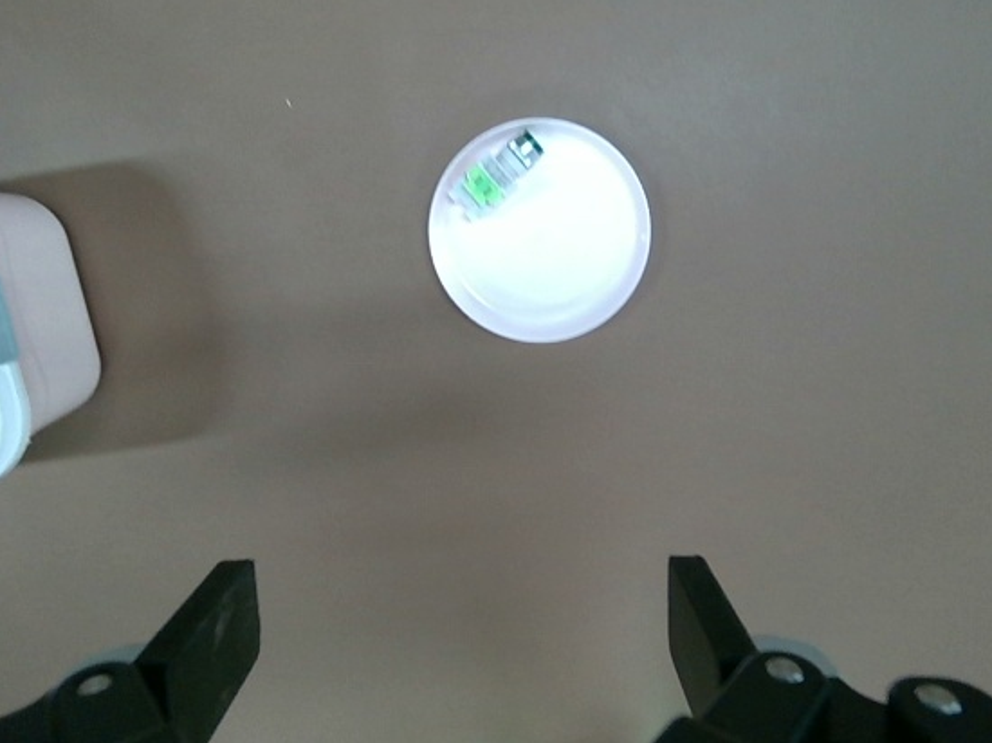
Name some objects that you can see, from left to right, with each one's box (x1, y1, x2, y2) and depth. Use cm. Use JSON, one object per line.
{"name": "white round plate", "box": [429, 117, 651, 343], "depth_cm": 59.8}
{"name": "small glass vial", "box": [449, 130, 545, 220], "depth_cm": 56.6}

